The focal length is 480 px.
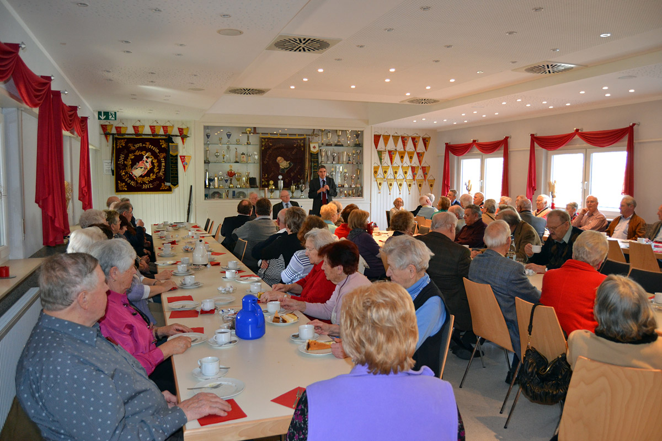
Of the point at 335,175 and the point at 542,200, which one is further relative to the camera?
the point at 335,175

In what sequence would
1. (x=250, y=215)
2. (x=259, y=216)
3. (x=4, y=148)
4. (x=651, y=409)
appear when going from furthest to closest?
(x=250, y=215) → (x=259, y=216) → (x=4, y=148) → (x=651, y=409)

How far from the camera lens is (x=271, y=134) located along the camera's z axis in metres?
12.7

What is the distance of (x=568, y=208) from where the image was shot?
8.65 metres

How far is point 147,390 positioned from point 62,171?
4.00 metres

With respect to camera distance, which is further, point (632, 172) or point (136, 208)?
point (136, 208)

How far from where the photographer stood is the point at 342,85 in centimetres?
864

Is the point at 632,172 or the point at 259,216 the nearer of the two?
the point at 259,216

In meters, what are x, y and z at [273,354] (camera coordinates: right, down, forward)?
(-0.29, 0.68, 2.43)

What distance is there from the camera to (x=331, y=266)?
318 cm

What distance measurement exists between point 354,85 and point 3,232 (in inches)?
234

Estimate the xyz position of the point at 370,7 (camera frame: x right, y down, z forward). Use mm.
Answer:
(359, -1941, 4371)

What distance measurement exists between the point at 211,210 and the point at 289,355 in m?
10.1

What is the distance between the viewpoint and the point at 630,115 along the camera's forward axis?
9242mm

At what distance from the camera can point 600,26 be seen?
5129 millimetres

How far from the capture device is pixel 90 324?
189cm

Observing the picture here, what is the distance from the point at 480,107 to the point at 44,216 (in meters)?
8.24

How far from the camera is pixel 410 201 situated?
14.4 metres

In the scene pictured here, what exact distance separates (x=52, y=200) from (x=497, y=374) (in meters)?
4.49

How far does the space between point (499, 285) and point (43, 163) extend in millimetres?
4175

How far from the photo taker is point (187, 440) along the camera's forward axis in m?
1.73

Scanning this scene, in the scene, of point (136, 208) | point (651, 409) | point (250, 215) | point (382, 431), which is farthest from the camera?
point (136, 208)

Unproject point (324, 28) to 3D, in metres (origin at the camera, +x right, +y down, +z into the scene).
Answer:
(-0.07, -2.04, 5.10)
